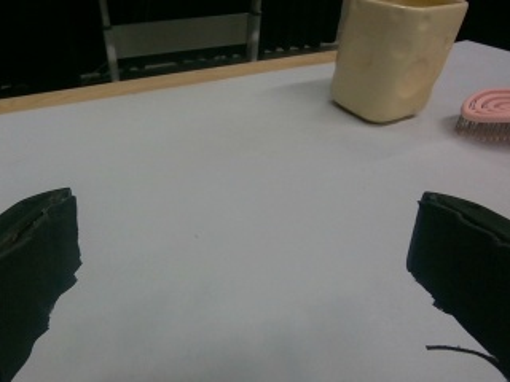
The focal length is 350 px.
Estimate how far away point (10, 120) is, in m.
0.36
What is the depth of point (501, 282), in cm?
6.6
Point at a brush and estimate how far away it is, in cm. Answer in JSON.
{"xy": [506, 112], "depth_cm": 32.0}
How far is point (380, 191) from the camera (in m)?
0.27
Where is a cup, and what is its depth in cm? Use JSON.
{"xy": [394, 56], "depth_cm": 31.1}
